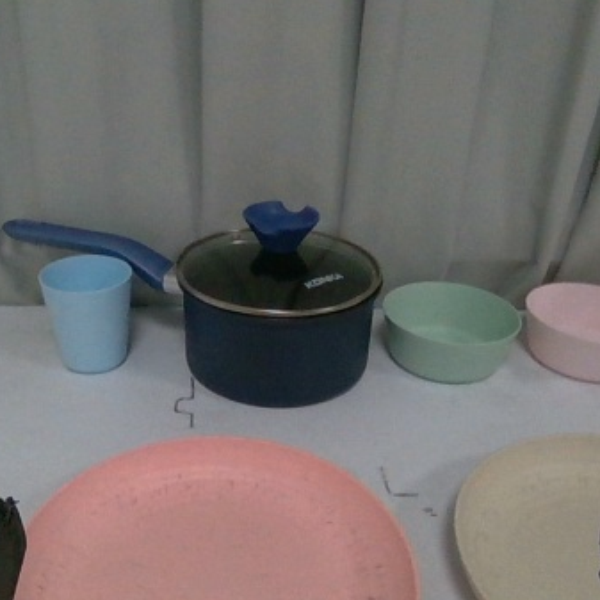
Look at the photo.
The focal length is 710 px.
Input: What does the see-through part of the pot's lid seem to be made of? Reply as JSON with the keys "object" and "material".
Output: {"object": "pot lid", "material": "glass"}
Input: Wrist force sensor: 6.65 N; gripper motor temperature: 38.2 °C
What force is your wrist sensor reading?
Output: 6.65 N
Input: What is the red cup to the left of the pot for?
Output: The cup is light blue, probably for drinking.
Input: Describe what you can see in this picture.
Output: A dark blue lidded saucepan stands on a light mat with a cup, two bowls and two plates around it, in front of a grey-green curtain.
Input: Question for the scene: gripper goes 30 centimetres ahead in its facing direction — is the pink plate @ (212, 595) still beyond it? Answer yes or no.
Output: no
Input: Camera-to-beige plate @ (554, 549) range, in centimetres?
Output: 43.6 centimetres
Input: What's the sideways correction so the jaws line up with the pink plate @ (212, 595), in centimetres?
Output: left: 2.0 centimetres
